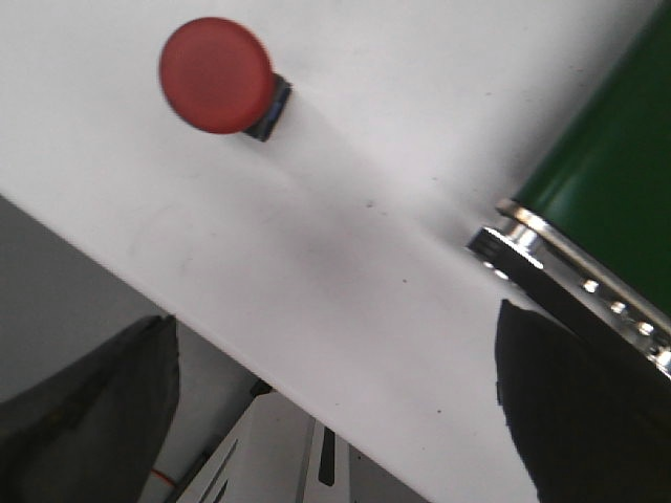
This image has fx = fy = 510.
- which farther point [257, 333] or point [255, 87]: point [257, 333]
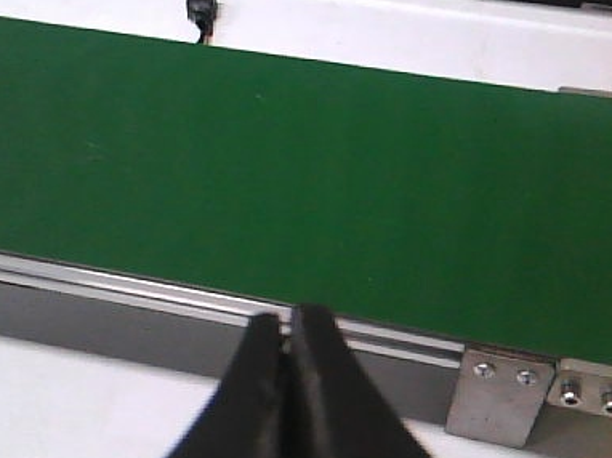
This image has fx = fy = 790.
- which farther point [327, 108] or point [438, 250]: point [327, 108]
